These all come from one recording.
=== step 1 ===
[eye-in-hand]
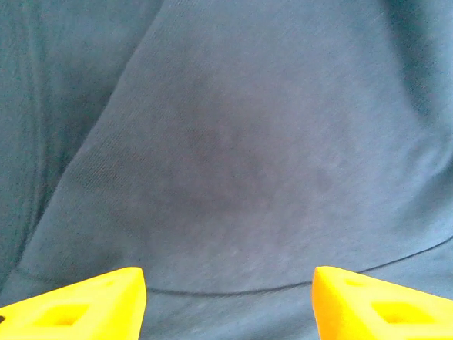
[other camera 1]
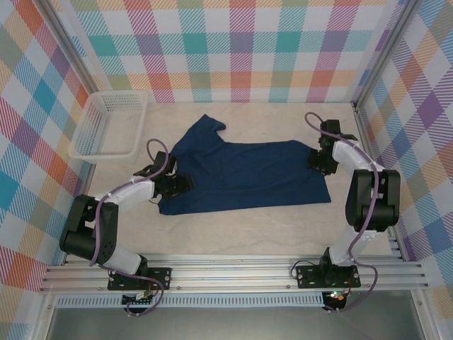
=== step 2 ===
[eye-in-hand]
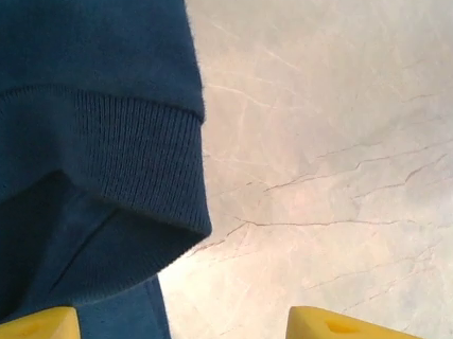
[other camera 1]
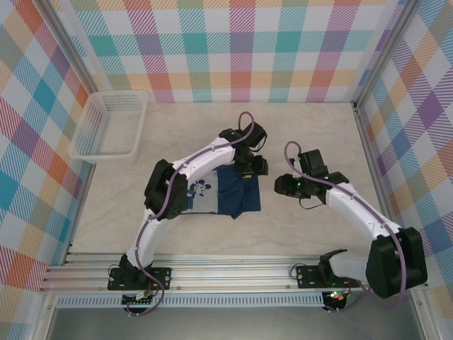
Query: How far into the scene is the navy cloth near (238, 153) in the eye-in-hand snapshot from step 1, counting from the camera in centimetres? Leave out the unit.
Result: 11.8
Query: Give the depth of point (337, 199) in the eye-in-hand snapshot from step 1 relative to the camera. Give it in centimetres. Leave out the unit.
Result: 13.7
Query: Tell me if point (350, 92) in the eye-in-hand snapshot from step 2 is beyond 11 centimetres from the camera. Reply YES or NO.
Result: YES
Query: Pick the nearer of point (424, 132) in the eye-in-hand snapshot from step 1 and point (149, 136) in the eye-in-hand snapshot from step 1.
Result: point (149, 136) in the eye-in-hand snapshot from step 1
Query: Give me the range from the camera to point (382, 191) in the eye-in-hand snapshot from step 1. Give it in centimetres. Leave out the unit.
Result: 14.6
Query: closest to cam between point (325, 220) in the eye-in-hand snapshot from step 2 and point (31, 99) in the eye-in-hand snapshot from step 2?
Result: point (31, 99) in the eye-in-hand snapshot from step 2
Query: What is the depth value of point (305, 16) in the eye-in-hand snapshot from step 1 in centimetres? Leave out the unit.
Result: 12.0
